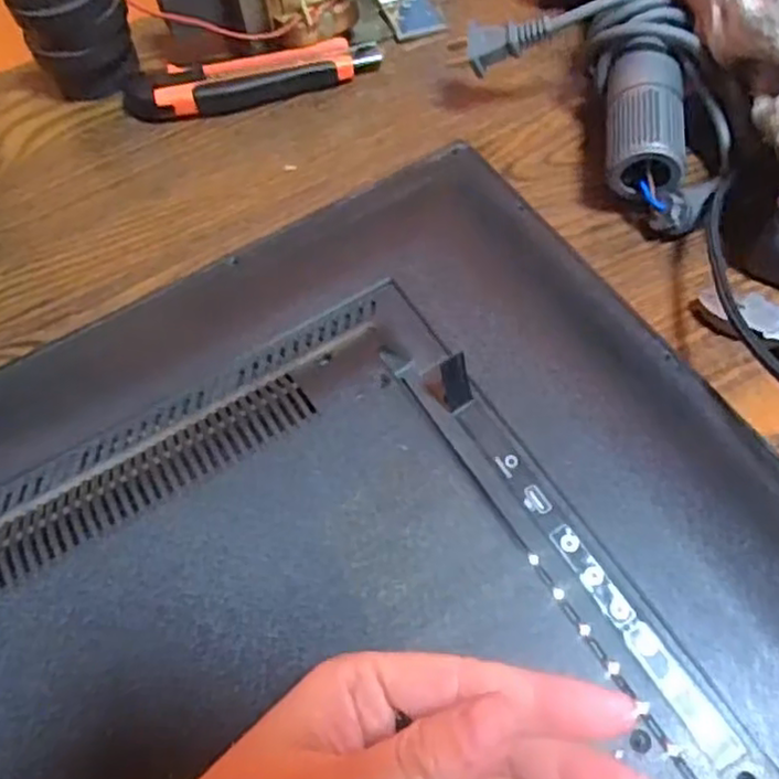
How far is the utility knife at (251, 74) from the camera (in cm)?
46.1
